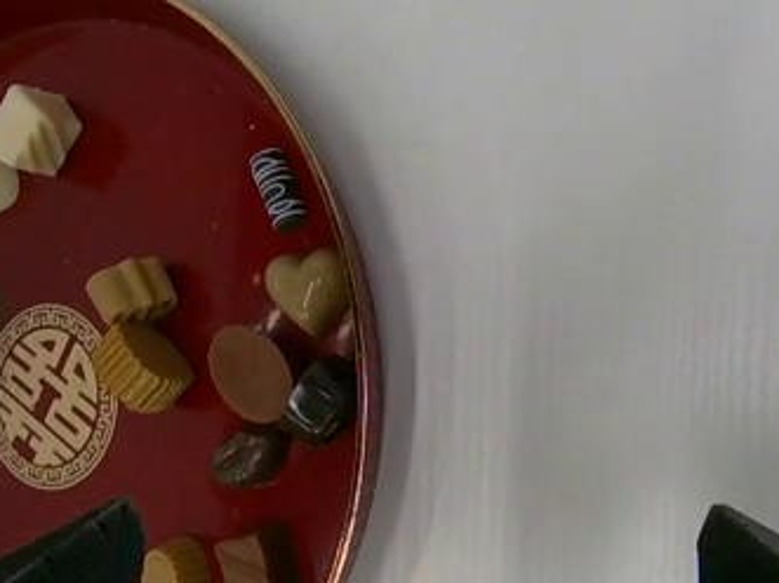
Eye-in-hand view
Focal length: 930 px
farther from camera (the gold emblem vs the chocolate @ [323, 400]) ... The gold emblem.
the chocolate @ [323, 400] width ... 0.02 m.
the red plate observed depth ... 0.32 m.
